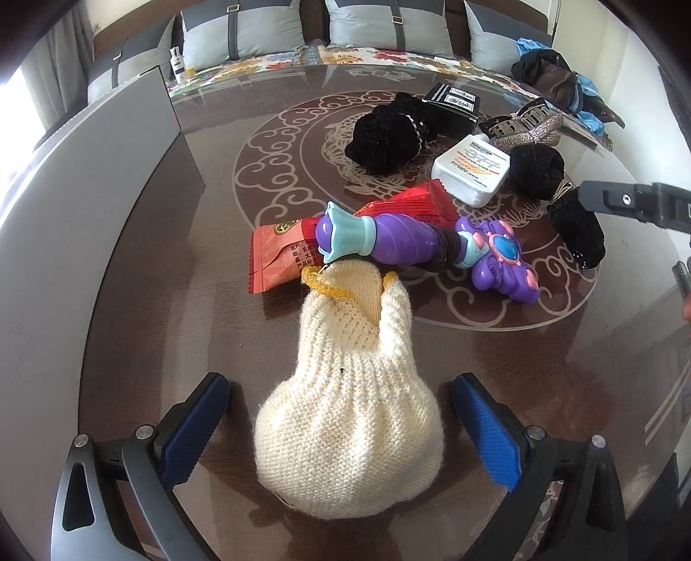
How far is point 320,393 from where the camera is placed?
2.97 inches

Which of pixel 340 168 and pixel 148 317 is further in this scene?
pixel 340 168

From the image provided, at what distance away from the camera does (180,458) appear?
6.3cm

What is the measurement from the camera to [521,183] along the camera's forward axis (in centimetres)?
16.4

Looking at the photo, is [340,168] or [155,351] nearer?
[155,351]

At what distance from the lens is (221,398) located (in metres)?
0.102

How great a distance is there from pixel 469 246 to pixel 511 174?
0.126m

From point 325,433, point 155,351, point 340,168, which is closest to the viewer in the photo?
point 325,433

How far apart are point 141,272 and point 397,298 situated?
6.39 inches

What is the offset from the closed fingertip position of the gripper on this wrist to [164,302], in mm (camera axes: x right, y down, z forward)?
(-102, -33, 3)

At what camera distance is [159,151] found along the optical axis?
0.666 feet

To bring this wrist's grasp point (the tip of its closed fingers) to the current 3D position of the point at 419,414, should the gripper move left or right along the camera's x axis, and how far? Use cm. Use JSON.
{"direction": "right", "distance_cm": 2.5}

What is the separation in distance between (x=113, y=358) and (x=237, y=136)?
8.87 inches

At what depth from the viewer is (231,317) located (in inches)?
5.09

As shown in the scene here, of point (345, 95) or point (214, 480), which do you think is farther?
point (345, 95)

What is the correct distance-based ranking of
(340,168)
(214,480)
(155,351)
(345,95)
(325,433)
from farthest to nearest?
(345,95) > (340,168) > (155,351) > (214,480) > (325,433)

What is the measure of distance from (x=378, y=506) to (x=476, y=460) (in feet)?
0.189

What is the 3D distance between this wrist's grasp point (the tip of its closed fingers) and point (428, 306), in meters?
0.056

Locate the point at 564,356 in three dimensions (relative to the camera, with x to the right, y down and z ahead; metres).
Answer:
(0.136, 0.034, 0.115)

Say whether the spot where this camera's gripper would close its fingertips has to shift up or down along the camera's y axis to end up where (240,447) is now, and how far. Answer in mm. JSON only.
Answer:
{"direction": "down", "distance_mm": 32}

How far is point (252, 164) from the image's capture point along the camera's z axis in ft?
0.621

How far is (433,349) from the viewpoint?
12.1 cm

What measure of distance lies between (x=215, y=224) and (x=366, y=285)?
4.51 inches

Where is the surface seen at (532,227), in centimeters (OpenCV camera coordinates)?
(15.0, -5.6, 15.9)

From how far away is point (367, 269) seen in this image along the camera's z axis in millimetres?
112

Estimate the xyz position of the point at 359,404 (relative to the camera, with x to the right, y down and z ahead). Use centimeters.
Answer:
(0.6, 3.0, 7.3)
